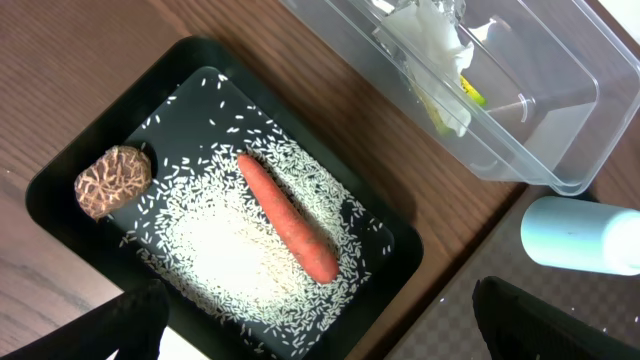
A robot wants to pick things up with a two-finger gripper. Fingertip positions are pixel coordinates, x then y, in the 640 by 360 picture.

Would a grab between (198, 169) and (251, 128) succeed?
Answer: No

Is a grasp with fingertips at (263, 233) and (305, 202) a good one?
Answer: Yes

